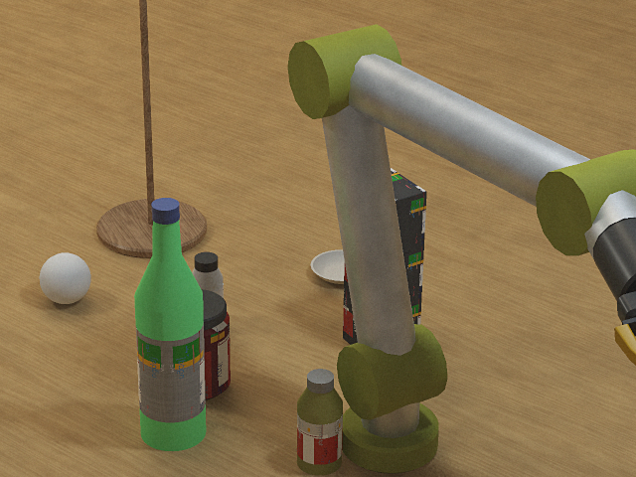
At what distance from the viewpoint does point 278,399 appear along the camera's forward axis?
2.084 m

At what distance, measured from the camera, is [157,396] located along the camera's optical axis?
77.01 inches

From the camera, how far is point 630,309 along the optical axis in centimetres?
155.5

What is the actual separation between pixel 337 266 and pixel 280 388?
296 millimetres

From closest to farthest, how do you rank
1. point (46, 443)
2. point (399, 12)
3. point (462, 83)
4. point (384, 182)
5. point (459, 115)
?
1. point (459, 115)
2. point (384, 182)
3. point (46, 443)
4. point (462, 83)
5. point (399, 12)

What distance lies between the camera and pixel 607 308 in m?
2.277

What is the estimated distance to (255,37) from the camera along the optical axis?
3065 millimetres

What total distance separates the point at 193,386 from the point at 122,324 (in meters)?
0.295

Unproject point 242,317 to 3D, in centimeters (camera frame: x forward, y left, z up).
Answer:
(224.7, 9.7, -10.2)

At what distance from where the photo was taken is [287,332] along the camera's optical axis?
2.216m

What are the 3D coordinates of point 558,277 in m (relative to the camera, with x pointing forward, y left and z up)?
(2.345, -0.325, -0.053)

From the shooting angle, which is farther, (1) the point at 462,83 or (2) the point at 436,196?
(1) the point at 462,83

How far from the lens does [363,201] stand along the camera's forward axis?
1875 mm

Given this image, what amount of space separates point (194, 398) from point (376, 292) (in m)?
0.248

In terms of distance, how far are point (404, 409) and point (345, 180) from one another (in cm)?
27.3

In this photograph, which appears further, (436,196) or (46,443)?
(436,196)

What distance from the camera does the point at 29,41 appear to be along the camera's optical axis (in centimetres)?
303.7
